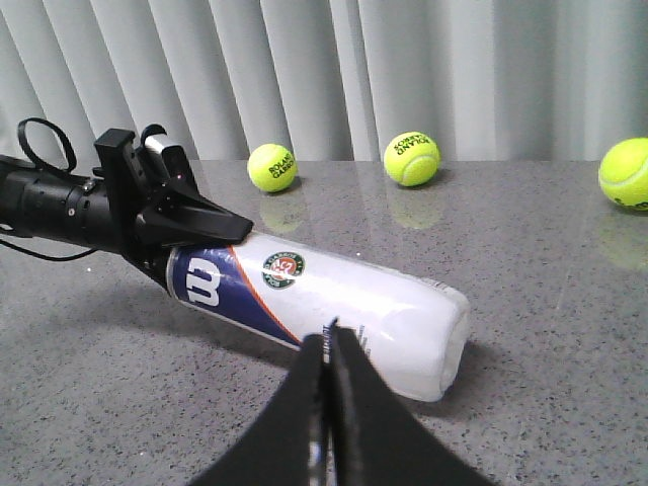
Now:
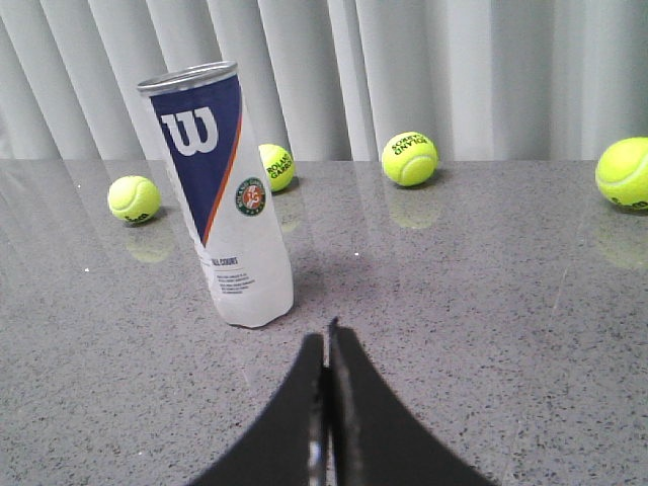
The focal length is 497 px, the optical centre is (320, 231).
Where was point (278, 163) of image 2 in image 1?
[280, 163]
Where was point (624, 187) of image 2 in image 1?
[627, 188]
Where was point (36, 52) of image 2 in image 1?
[38, 51]
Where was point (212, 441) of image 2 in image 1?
[213, 442]
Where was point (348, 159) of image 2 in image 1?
[350, 158]
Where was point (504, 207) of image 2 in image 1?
[506, 207]
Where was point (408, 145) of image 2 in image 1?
[410, 145]
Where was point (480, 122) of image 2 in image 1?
[482, 121]
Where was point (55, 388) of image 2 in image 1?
[56, 387]
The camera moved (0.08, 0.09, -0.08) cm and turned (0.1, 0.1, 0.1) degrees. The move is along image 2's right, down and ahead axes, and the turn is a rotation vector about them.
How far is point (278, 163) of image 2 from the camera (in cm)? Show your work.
In image 1: (280, 163)
Lens distortion: small
Without the rotation = (280, 163) rotated by (-0.1, -0.1, -0.1) degrees = (279, 164)
Parallax in x = 279 - 278 = 1 px, too small to triangulate
Depth by eye ≈ 67.7 cm
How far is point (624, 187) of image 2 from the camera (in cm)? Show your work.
In image 1: (627, 188)
Lens distortion: small
Without the rotation = (627, 188) rotated by (-0.1, -0.1, -0.1) degrees = (626, 188)
Parallax in x = 626 - 624 = 2 px, too small to triangulate
Depth by eye ≈ 46.4 cm
